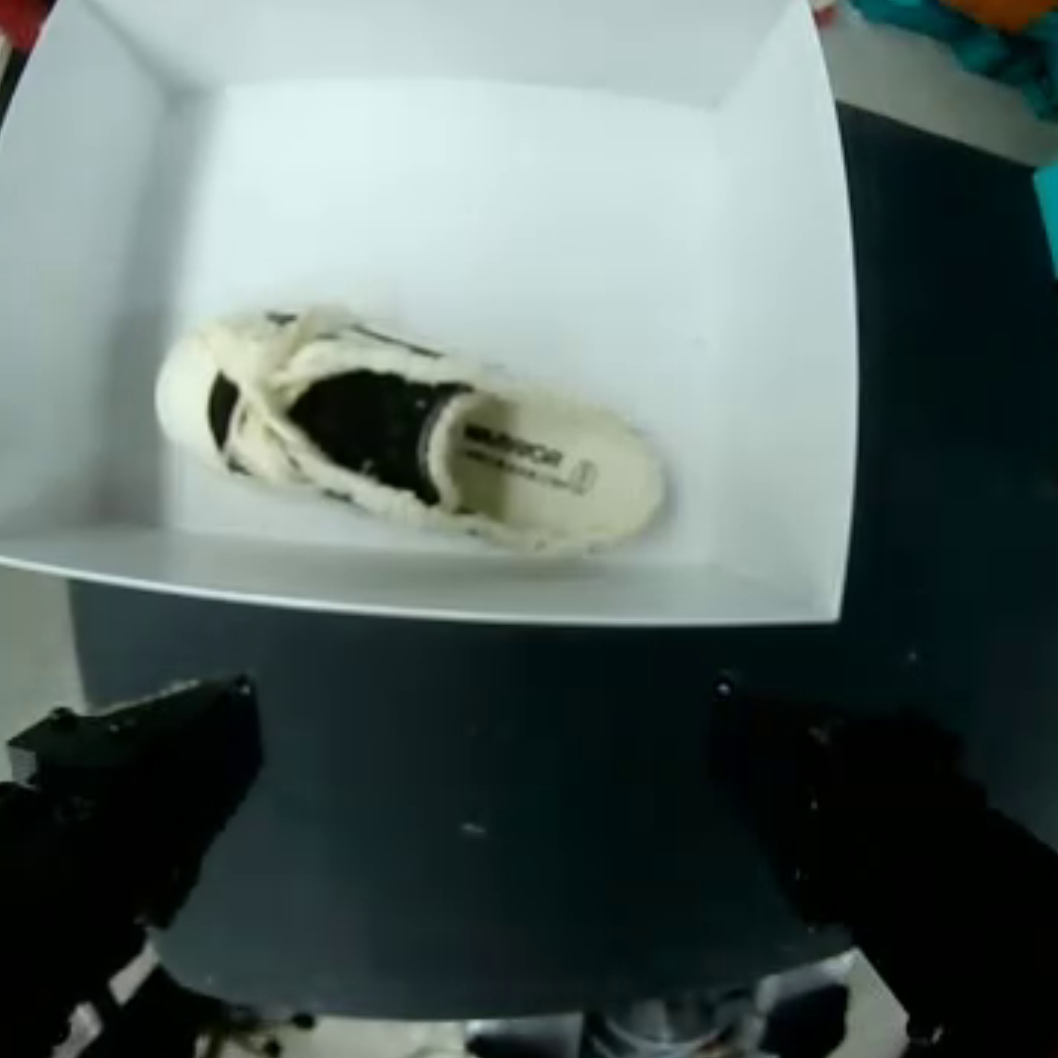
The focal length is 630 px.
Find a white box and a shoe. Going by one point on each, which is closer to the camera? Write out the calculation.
White box: pixel (545, 153), depth ≈ 34.2 cm
Shoe: pixel (322, 405), depth ≈ 28.8 cm
Comparison: 28.8 < 34.2
Answer: shoe
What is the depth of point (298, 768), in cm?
34.5
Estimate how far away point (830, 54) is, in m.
0.398
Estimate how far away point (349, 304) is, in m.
0.341
